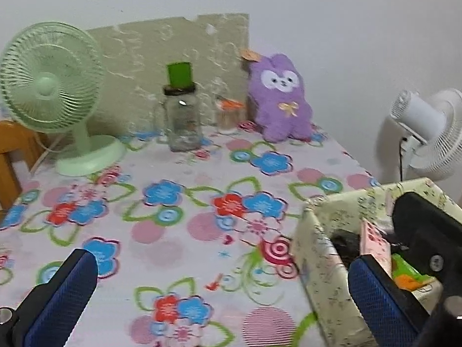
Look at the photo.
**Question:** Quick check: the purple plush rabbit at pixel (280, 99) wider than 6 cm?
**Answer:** Yes

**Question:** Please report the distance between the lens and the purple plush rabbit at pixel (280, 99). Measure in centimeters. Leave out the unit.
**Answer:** 65.9

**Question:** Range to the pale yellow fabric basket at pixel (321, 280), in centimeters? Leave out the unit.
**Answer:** 26.9

